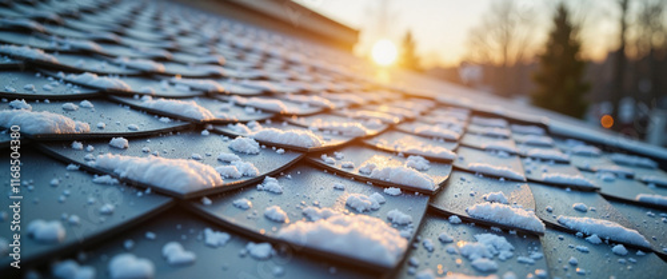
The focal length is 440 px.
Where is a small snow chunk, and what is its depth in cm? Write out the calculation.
Position in the image: (507, 215)
Edges: (468, 207), (543, 224)
Apparent size = sqrt((543 - 468)^2 + (224 - 207)^2) = 77 px
True size ≈ 10.0 cm
Distance from the camera = focal length * true size / apparent size = 440 * 10.0 / 77 = 57.1 cm
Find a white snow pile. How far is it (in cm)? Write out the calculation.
Position in the image: (350, 238)
Edges: (280, 228), (407, 244)
Apparent size = sqrt((407 - 280)^2 + (244 - 228)^2) = 128 px
True size ≈ 12.9 cm
Distance from the camera = focal length * true size / apparent size = 440 * 12.9 / 128 = 44.3 cm
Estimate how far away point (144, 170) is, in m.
0.475
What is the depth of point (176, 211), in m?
0.460
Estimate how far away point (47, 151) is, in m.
0.494
